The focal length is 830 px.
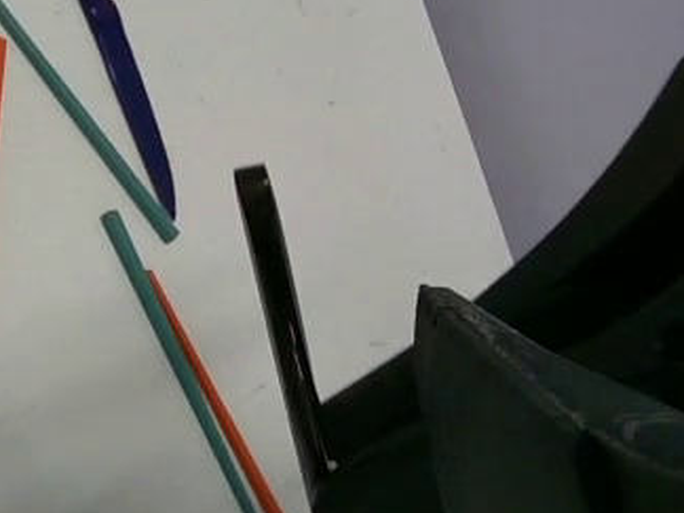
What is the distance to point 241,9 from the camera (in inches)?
19.59

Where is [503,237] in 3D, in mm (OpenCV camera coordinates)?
(132, -17, 721)

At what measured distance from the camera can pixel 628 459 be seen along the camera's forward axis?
0.077 m

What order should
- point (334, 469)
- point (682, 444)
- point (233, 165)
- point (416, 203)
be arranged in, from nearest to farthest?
point (682, 444) → point (334, 469) → point (233, 165) → point (416, 203)

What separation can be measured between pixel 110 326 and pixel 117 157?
0.081m

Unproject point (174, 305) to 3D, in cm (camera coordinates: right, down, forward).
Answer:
(-8.3, 2.4, 40.1)

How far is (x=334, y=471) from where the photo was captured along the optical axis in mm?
185

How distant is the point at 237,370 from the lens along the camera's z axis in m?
0.427

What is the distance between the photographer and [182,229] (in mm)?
416

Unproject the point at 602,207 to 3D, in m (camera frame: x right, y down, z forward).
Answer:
(0.055, -0.011, 0.188)

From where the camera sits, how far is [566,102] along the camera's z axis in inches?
28.97

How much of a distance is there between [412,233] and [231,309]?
20.2 cm

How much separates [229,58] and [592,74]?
36.7 cm

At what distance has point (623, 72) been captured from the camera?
70.9 centimetres

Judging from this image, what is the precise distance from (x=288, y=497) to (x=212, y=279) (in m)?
0.120

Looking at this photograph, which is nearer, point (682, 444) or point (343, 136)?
point (682, 444)

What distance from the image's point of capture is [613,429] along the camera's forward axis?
0.286ft

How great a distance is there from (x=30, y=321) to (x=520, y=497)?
0.276 metres

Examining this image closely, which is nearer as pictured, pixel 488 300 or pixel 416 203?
pixel 488 300

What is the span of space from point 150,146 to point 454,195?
317 mm

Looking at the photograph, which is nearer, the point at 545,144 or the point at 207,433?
the point at 207,433

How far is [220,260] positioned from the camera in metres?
0.434

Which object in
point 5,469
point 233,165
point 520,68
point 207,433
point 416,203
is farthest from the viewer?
point 520,68
